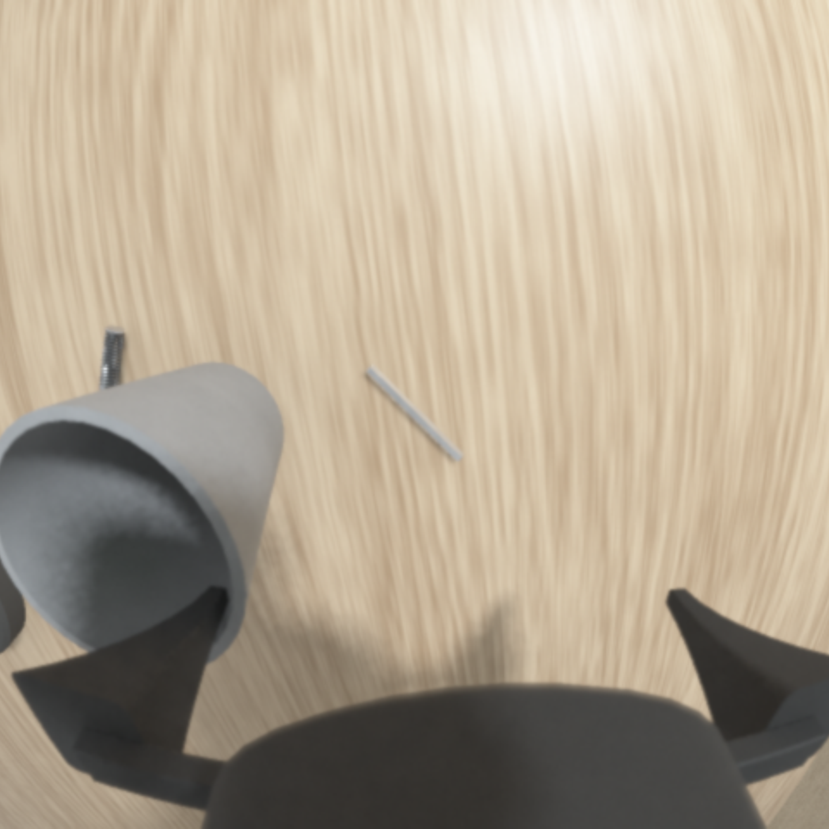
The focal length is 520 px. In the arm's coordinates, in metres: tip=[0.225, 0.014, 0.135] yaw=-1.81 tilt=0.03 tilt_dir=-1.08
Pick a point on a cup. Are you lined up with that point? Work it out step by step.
Cup: pixel (126, 512)
Spot straight below the gripper: (437, 470)
Gap right in the image ≈ -0.102 m
Gap up in the image ≈ -0.001 m
Image right, in the arm's axes = (cos(yaw), sin(yaw)) = (cos(-1.81), sin(-1.81)) = (-0.237, -0.972)
Image up, in the arm's axes = (-sin(yaw), cos(yaw)) = (0.972, -0.237)
Move = gap right · image right + gap up · image up = -0.102 · (-0.237, -0.972) + (-0.001) · (0.972, -0.237) = (0.023, 0.099) m
Target = tip + move = (0.225, 0.014) + (0.023, 0.099) = (0.248, 0.113) m
Length of the move = √(0.023² + 0.099²) = 0.102 m
Lined up (within 0.02 m)? 0.102 ≥ 0.02, so no
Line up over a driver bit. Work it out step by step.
Driver bit: pixel (413, 411)
Spot straight below the gripper: (437, 470)
Gap right in the image ≈ -0.009 m
Gap up in the image ≈ 0.023 m
Image right, in the arm's axes = (cos(yaw), sin(yaw)) = (cos(-1.81), sin(-1.81)) = (-0.237, -0.972)
Image up, in the arm's axes = (-sin(yaw), cos(yaw)) = (0.972, -0.237)
Move = gap right · image right + gap up · image up = -0.009 · (-0.237, -0.972) + 0.023 · (0.972, -0.237) = (0.024, 0.003) m
Target = tip + move = (0.225, 0.014) + (0.024, 0.003) = (0.249, 0.017) m
Length of the move = √(0.024² + 0.003²) = 0.024 m
Lined up to begin with (within 0.02 m)? 0.024 ≥ 0.02, so no
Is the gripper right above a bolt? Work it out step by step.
Bolt: pixel (111, 356)
Spot straight below the gripper: (437, 470)
Gap right in the image ≈ -0.116 m
Gap up in the image ≈ 0.044 m
Image right, in the arm's axes = (cos(yaw), sin(yaw)) = (cos(-1.81), sin(-1.81)) = (-0.237, -0.972)
Image up, in the arm's axes = (-sin(yaw), cos(yaw)) = (0.972, -0.237)
Move = gap right · image right + gap up · image up = -0.116 · (-0.237, -0.972) + 0.044 · (0.972, -0.237) = (0.070, 0.102) m
Target = tip + move = (0.225, 0.014) + (0.070, 0.102) = (0.295, 0.116) m
Length of the move = √(0.070² + 0.102²) = 0.124 m
Lined up (within 0.02 m)? 0.124 ≥ 0.02, so no
